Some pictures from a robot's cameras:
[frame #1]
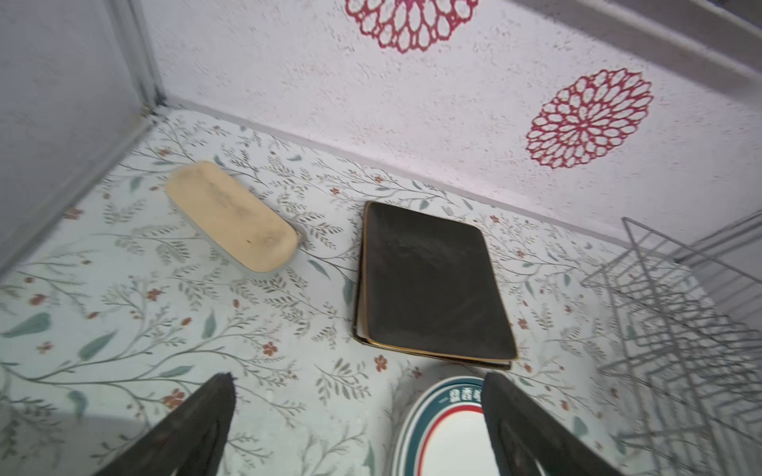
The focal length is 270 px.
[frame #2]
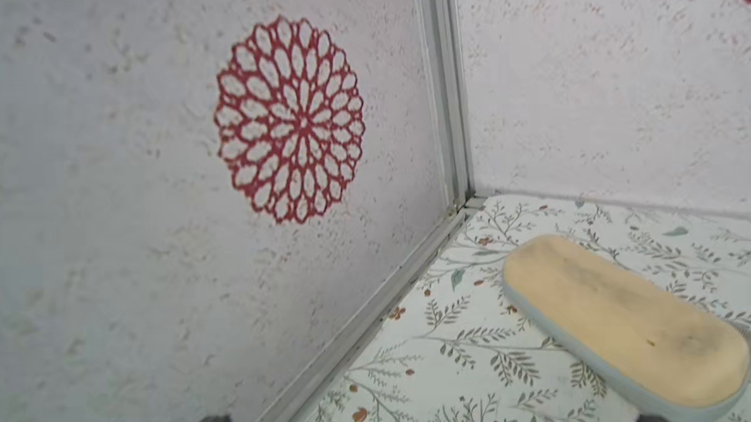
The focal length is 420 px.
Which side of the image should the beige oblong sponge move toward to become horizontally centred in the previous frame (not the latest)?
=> right
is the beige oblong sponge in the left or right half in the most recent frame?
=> right
